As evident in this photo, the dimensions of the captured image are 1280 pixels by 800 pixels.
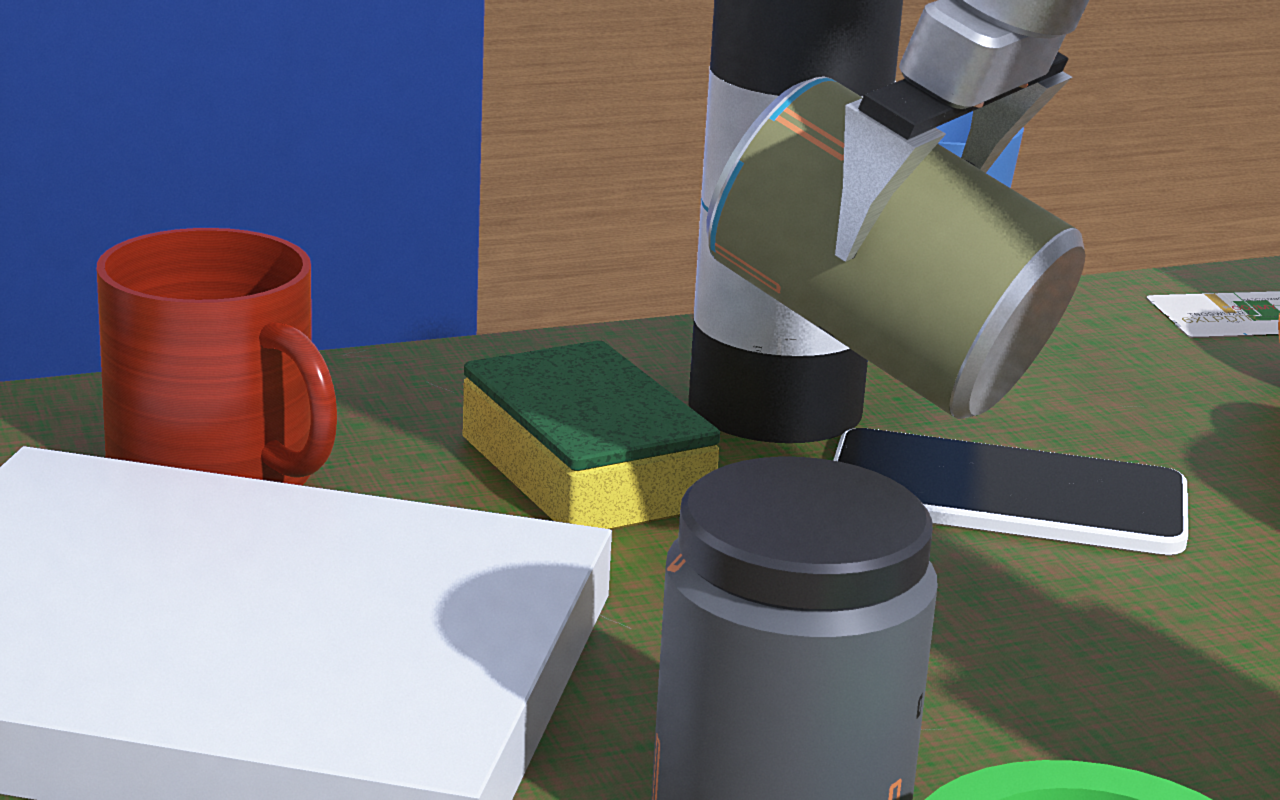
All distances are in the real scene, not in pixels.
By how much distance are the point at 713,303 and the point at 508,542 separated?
0.19 m

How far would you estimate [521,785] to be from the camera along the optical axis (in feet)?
2.40

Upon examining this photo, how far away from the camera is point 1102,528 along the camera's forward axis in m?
0.90

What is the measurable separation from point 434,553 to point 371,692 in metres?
0.10

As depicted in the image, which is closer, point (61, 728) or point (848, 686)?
point (848, 686)

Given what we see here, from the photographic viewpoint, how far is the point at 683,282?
2881 mm

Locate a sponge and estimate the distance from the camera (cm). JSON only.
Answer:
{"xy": [587, 434], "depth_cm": 89.2}

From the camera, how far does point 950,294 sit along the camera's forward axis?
2.434 ft

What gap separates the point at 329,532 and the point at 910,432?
28.6cm

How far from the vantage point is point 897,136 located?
707 mm

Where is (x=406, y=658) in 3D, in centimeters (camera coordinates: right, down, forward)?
(-7.5, 8.3, 74.4)

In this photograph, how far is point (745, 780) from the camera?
66.4 cm

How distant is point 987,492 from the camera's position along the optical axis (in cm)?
92.4

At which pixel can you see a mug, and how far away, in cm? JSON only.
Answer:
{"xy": [213, 355], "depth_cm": 86.5}

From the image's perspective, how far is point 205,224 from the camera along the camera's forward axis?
2253 millimetres

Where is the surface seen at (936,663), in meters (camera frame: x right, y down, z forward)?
(0.104, 0.092, 0.814)

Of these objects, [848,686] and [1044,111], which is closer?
[848,686]

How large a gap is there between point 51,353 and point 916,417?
1.42m

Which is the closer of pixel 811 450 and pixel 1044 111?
pixel 811 450
